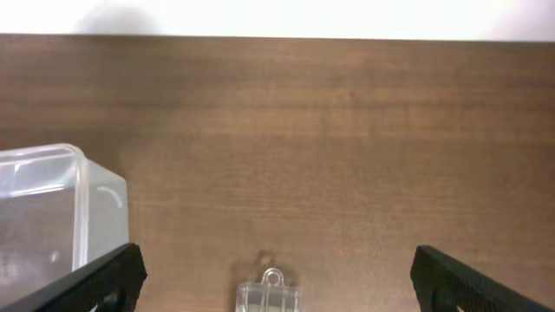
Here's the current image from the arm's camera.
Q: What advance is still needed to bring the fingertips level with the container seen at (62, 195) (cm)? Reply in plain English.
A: Looks like 22 centimeters.
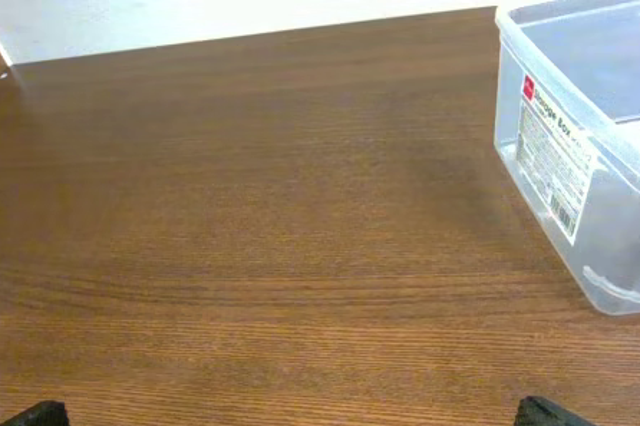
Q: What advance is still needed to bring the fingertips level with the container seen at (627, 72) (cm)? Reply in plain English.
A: Looks like 26 centimeters.
